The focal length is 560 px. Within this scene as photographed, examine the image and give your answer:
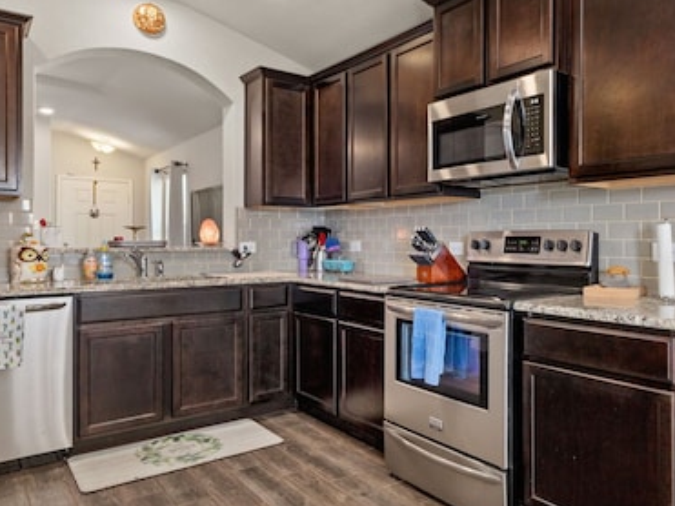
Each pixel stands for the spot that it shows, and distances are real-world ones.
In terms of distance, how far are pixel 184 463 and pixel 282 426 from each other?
0.68m

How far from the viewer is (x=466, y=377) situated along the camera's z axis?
94.7 inches

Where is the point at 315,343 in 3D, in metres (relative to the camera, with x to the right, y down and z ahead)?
(-0.12, 0.57, 3.66)

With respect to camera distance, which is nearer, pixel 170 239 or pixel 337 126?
pixel 337 126

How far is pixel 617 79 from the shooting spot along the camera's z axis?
6.85ft

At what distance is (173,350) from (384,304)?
4.50ft

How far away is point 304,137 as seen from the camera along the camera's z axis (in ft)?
14.0

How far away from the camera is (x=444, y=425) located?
2.48 metres

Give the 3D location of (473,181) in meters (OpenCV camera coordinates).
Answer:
(0.72, -0.38, 2.86)

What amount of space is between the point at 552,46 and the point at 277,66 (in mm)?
2684

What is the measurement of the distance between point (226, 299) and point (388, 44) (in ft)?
6.22

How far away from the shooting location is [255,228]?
4406 mm

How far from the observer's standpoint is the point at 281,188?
13.7 feet

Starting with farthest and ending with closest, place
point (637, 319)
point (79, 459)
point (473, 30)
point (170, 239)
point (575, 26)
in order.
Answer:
1. point (170, 239)
2. point (79, 459)
3. point (473, 30)
4. point (575, 26)
5. point (637, 319)

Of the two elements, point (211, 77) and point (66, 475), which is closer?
point (66, 475)

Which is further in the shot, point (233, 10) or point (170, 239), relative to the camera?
point (170, 239)

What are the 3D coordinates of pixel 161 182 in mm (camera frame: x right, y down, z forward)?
(-2674, -1102, 8892)

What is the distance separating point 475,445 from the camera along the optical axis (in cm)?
234

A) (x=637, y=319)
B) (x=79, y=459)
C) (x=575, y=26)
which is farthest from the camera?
(x=79, y=459)

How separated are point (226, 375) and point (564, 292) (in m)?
2.16

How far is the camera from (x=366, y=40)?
387 centimetres

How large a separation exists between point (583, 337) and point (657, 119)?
34.3 inches

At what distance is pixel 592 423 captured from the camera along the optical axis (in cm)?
195
